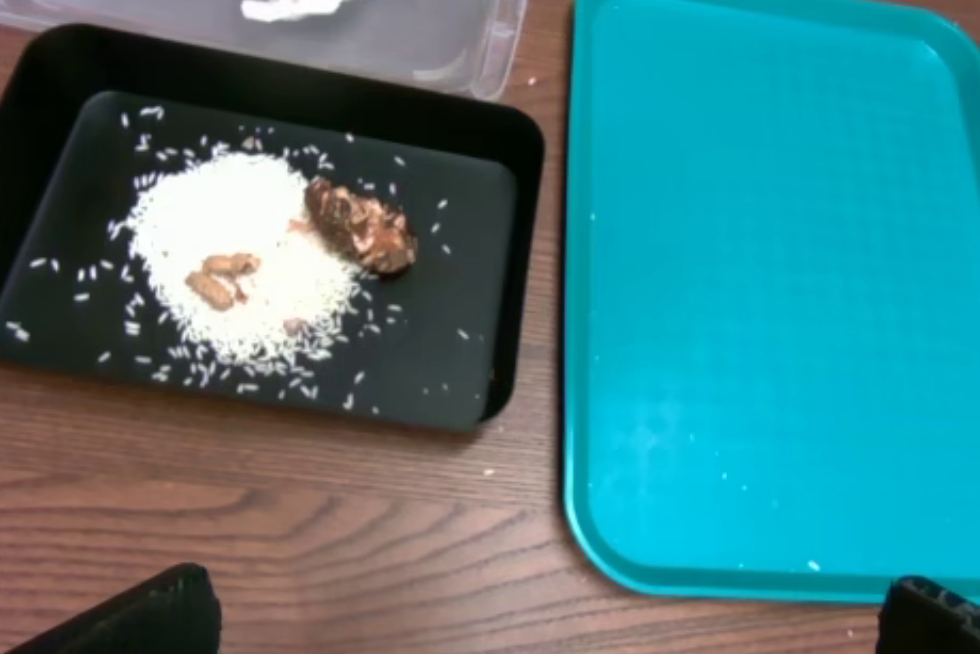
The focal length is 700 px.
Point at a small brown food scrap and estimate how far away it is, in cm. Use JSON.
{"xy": [363, 226], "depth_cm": 36.3}
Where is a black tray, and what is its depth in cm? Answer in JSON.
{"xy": [35, 205], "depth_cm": 35.6}
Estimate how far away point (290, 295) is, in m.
0.363
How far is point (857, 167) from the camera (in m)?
0.462
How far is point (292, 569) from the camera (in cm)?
32.3
